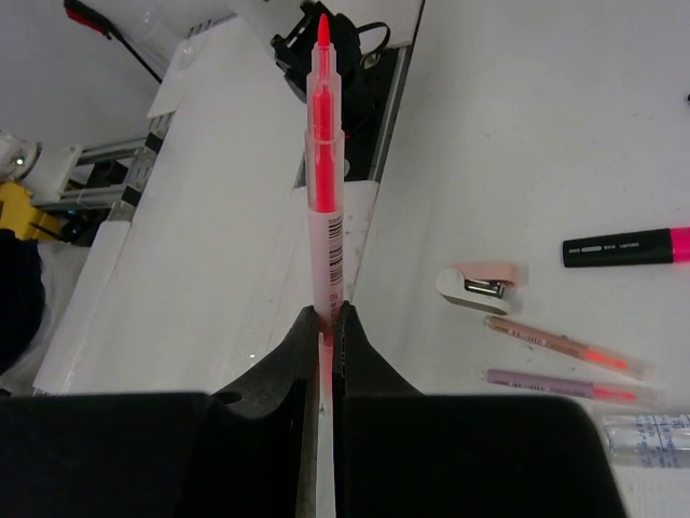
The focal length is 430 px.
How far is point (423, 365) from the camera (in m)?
0.390
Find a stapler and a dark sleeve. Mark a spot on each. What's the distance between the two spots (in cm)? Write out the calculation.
Stapler: at (472, 285), depth ≈ 36.8 cm
Dark sleeve: at (23, 296), depth ≈ 100.7 cm
Offset in the image plane ≈ 88.5 cm
Depth offset = 100.7 - 36.8 = 63.9 cm
Straight-line distance = √(offset in the image plane² + depth offset²) = √(88.5² + 63.9²) = 109.2 cm
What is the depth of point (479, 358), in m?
0.366
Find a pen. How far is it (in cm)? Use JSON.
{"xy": [599, 356], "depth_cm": 31.5}
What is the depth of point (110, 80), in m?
1.185
